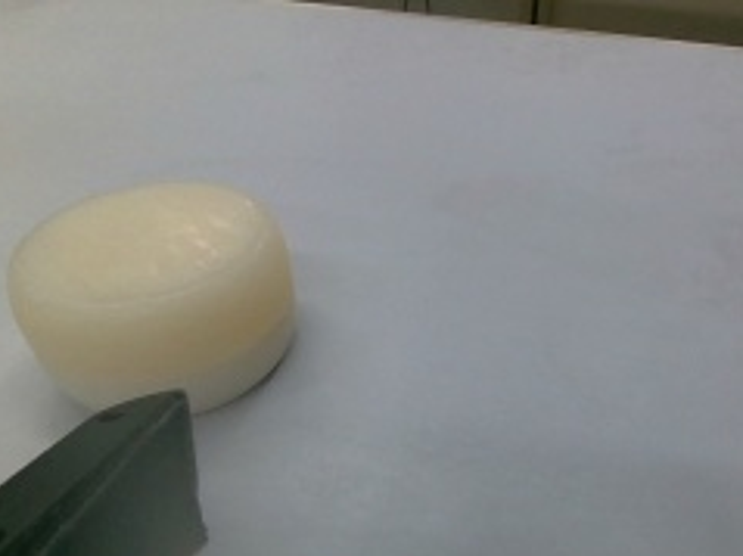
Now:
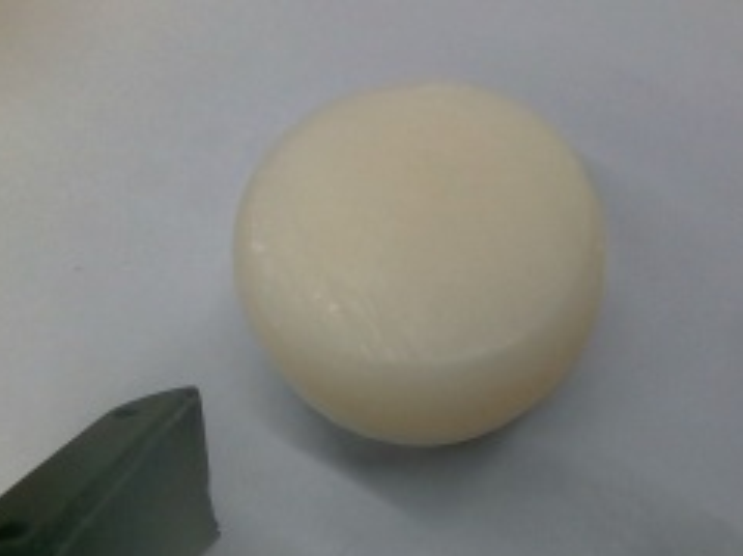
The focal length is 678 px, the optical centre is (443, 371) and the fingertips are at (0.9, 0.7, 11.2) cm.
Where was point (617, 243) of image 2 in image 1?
[314, 283]
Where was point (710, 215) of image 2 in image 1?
[386, 262]
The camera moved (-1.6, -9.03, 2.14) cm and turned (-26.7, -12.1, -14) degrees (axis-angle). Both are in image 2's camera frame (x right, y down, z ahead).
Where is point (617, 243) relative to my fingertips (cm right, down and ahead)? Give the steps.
Same point in image 1: (314, 283)
Lens distortion: small
Corrected for the turn = (314, 283) rotated by (26.7, 12.1, 14) degrees = (523, -99)
Parallax in y = -99 - 243 = -342 px
Pixels from centre = -99 - 371 = -470 px
Depth = (focal length * move down - pixels from centre * move ahead) / parallax = (678 * (-9.03) - (-470) * 2.14) / (-342) = (-6122.34 - (-1005.8)) / (-342) = -5116.54 / (-342) = 15.0 cm
Right of the camera = (x - centre x) * depth / focal length = (617 - 443) * 15.0 / 678 = 3.8 cm
Down from the camera = (y - centre y) * depth / focal length = (243 - 371) * 15.0 / 678 = -2.8 cm
From the fingertips = (right, down, depth) - fingertips = (3.8, -2.8, 15.0) - (0.9, 0.7, 11.2) = (2.9, -3.5, 3.8) cm
Between the fingers? no
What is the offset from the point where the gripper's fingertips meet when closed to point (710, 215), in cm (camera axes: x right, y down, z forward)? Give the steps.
Same point in image 1: (386, 262)
Lens distortion: small
Corrected for the turn = (386, 262) rotated by (26.7, 12.1, 14) degrees = (615, -114)
Parallax in y = -114 - 215 = -329 px
Pixels from centre = -114 - 371 = -485 px
Depth = (focal length * move down - pixels from centre * move ahead) / parallax = (678 * (-9.03) - (-485) * 2.14) / (-329) = (-6122.34 - (-1037.9)) / (-329) = -5084.44 / (-329) = 15.5 cm
Right of the camera = (x - centre x) * depth / focal length = (710 - 443) * 15.5 / 678 = 6.1 cm
Down from the camera = (y - centre y) * depth / focal length = (215 - 371) * 15.5 / 678 = -3.6 cm
From the fingertips = (right, down, depth) - fingertips = (6.1, -3.6, 15.5) - (0.9, 0.7, 11.2) = (5.2, -4.3, 4.3) cm
Between the fingers? no
